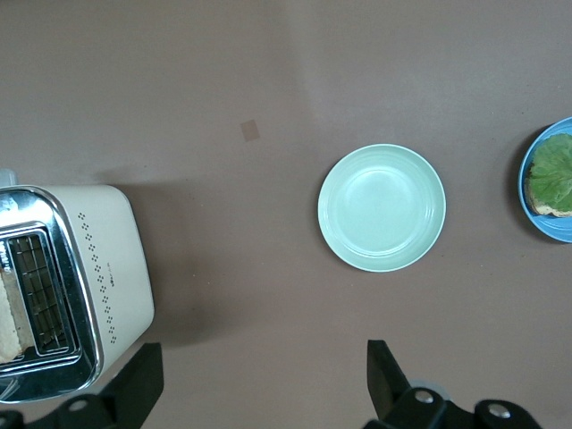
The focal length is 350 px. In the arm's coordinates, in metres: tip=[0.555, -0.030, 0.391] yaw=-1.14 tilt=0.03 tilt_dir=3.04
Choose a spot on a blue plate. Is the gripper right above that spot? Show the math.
Blue plate: pixel (382, 196)
Spot straight below the gripper: (286, 228)
Offset right in the image ≈ 0.153 m
Offset up in the image ≈ 0.050 m
Image right, in the arm's axes = (cos(yaw), sin(yaw)) = (cos(-1.14), sin(-1.14)) = (0.418, -0.909)
Image up, in the arm's axes = (-sin(yaw), cos(yaw)) = (0.909, 0.418)
Move = offset right · image right + offset up · image up = 0.153 · (0.418, -0.909) + 0.050 · (0.909, 0.418) = (0.109, -0.118) m
New position = tip + move = (0.555, -0.030) + (0.109, -0.118) = (0.664, -0.148) m
Distance to move = √(0.109² + (-0.118)²) = 0.161 m
Lined up (within 0.02 m)? 0.161 ≥ 0.02, so no
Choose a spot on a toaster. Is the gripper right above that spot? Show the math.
Toaster: pixel (76, 298)
Spot straight below the gripper: (286, 228)
Offset right in the image ≈ -0.233 m
Offset up in the image ≈ -0.049 m
Image right, in the arm's axes = (cos(yaw), sin(yaw)) = (cos(-1.14), sin(-1.14)) = (0.418, -0.909)
Image up, in the arm's axes = (-sin(yaw), cos(yaw)) = (0.909, 0.418)
Move = offset right · image right + offset up · image up = -0.233 · (0.418, -0.909) + (-0.049) · (0.909, 0.418) = (-0.142, 0.191) m
New position = tip + move = (0.555, -0.030) + (-0.142, 0.191) = (0.413, 0.161) m
Distance to move = √((-0.142)² + 0.191²) = 0.238 m
Lined up (within 0.02 m)? 0.238 ≥ 0.02, so no
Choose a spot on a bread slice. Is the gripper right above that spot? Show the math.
Bread slice: pixel (16, 337)
Spot straight below the gripper: (286, 228)
Offset right in the image ≈ -0.300 m
Offset up in the image ≈ -0.090 m
Image right, in the arm's axes = (cos(yaw), sin(yaw)) = (cos(-1.14), sin(-1.14)) = (0.418, -0.909)
Image up, in the arm's axes = (-sin(yaw), cos(yaw)) = (0.909, 0.418)
Move = offset right · image right + offset up · image up = -0.300 · (0.418, -0.909) + (-0.090) · (0.909, 0.418) = (-0.207, 0.235) m
New position = tip + move = (0.555, -0.030) + (-0.207, 0.235) = (0.348, 0.205) m
Distance to move = √((-0.207)² + 0.235²) = 0.313 m
Lined up (within 0.02 m)? 0.313 ≥ 0.02, so no
